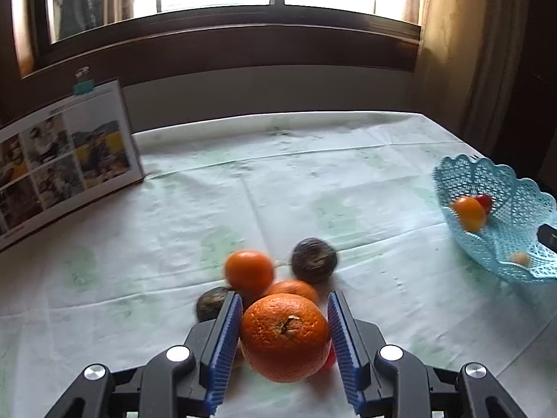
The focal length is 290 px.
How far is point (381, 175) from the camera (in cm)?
37.5
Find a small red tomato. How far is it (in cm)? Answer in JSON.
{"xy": [483, 198], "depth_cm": 30.5}
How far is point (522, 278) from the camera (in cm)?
18.8
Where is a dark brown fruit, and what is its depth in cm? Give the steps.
Position in the image: (312, 259)
Edges: (293, 251), (333, 271)
Size in pixels = √((333 − 293)² + (271 − 251)²) = 45 px
Physical size ≈ 3.7 cm
Depth = focal length × physical size / size in pixels = 290 × 3.7 / 45 = 23.8 cm
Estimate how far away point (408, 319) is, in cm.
21.3
